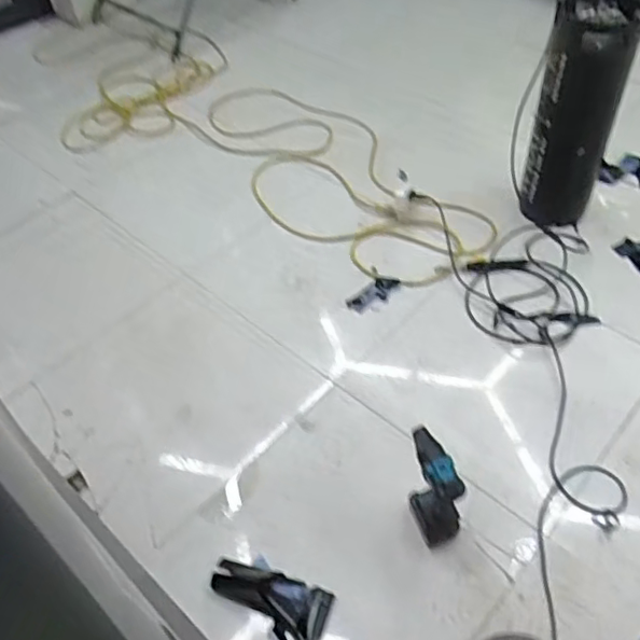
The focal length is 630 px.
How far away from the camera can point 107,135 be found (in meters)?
2.545

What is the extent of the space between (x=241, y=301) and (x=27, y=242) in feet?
2.577

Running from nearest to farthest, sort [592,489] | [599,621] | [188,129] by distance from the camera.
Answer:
[599,621], [592,489], [188,129]

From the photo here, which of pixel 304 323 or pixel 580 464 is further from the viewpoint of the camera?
pixel 304 323

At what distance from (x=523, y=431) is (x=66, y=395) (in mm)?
1179

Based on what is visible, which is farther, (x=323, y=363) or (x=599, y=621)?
(x=323, y=363)

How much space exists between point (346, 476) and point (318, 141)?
5.032ft

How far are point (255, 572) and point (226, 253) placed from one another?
3.386 feet

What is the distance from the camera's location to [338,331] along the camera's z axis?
1.805 m

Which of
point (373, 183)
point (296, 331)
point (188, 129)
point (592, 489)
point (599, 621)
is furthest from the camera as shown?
point (188, 129)

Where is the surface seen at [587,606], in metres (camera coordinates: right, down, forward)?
(0.530, 0.566, 1.213)

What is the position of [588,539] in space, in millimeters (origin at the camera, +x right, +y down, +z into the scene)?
(577, 471, 1317)

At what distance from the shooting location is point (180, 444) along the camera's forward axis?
1.557 meters

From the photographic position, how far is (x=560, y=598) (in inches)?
48.37

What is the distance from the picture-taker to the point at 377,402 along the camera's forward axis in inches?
63.67

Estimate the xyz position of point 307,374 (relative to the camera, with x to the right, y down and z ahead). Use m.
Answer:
(-0.033, 0.148, 1.707)

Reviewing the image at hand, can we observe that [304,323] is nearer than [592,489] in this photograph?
No

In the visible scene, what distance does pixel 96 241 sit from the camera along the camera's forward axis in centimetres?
215.1

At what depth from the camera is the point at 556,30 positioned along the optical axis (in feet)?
5.102

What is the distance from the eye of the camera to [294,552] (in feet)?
4.379

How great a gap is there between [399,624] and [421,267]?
100.2 cm

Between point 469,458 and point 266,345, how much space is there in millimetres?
636

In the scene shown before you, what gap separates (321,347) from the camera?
1.767m
